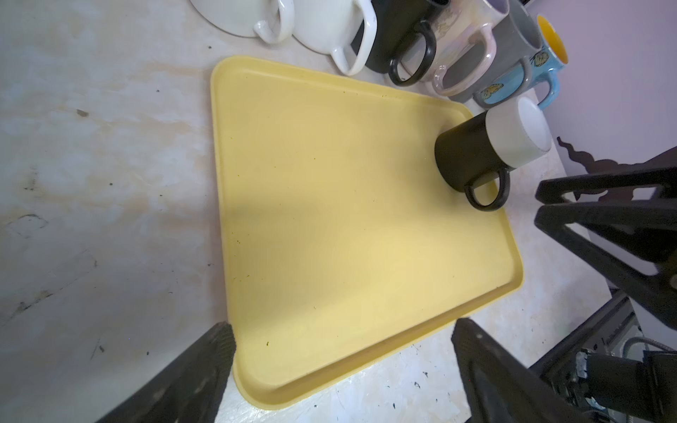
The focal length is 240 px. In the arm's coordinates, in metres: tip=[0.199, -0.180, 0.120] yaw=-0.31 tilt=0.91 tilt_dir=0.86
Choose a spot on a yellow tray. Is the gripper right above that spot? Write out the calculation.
Yellow tray: at (363, 254)
Going straight down, the gripper lands at: (277, 317)
Offset right in the image ≈ 0.080 m
Offset up in the image ≈ 0.050 m
Image right, in the arm's axes = (cos(yaw), sin(yaw)) = (cos(-0.31), sin(-0.31)) = (0.952, -0.305)
Image up, in the arm's axes = (-sin(yaw), cos(yaw)) = (0.305, 0.952)
Move = offset right × image right + offset up × image up = 0.080 × (0.952, -0.305) + 0.050 × (0.305, 0.952) = (0.091, 0.023) m
Target = tip + move = (0.199, -0.180) + (0.091, 0.023) = (0.290, -0.157) m
Distance to move = √(0.091² + 0.023²) = 0.094 m
Lined up (within 0.02 m)? 0.094 ≥ 0.02, so no
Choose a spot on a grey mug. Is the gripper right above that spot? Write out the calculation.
Grey mug: at (516, 31)
Going straight down, the gripper lands at: (277, 317)
Offset right in the image ≈ 0.241 m
Offset up in the image ≈ 0.300 m
Image right, in the arm's axes = (cos(yaw), sin(yaw)) = (cos(-0.31), sin(-0.31)) = (0.952, -0.305)
Image up, in the arm's axes = (-sin(yaw), cos(yaw)) = (0.305, 0.952)
Move = offset right × image right + offset up × image up = 0.241 × (0.952, -0.305) + 0.300 × (0.305, 0.952) = (0.321, 0.212) m
Target = tip + move = (0.199, -0.180) + (0.321, 0.212) = (0.520, 0.032) m
Distance to move = √(0.321² + 0.212²) = 0.385 m
Lined up (within 0.02 m)? 0.385 ≥ 0.02, so no
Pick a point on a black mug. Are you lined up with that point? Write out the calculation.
Black mug: at (405, 18)
Going straight down, the gripper lands at: (277, 317)
Offset right in the image ≈ 0.096 m
Offset up in the image ≈ 0.277 m
Image right, in the arm's axes = (cos(yaw), sin(yaw)) = (cos(-0.31), sin(-0.31)) = (0.952, -0.305)
Image up, in the arm's axes = (-sin(yaw), cos(yaw)) = (0.305, 0.952)
Move = offset right × image right + offset up × image up = 0.096 × (0.952, -0.305) + 0.277 × (0.305, 0.952) = (0.176, 0.234) m
Target = tip + move = (0.199, -0.180) + (0.176, 0.234) = (0.375, 0.054) m
Distance to move = √(0.176² + 0.234²) = 0.293 m
Lined up (within 0.02 m)? 0.293 ≥ 0.02, so no
